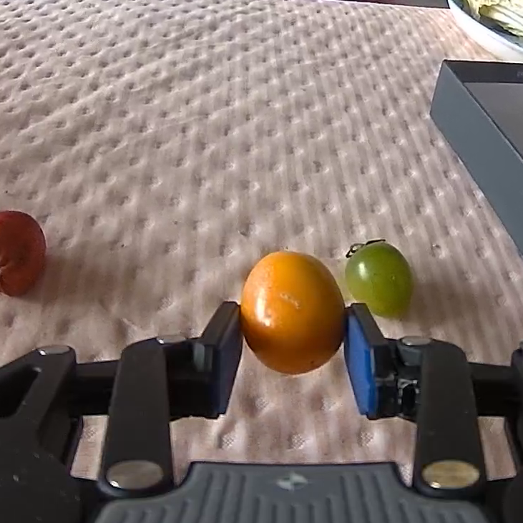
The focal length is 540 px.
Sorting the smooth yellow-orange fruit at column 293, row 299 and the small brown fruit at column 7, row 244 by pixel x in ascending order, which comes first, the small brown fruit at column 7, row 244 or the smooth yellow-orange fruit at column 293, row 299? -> The small brown fruit.
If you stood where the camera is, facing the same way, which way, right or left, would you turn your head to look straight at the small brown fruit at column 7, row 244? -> Left.
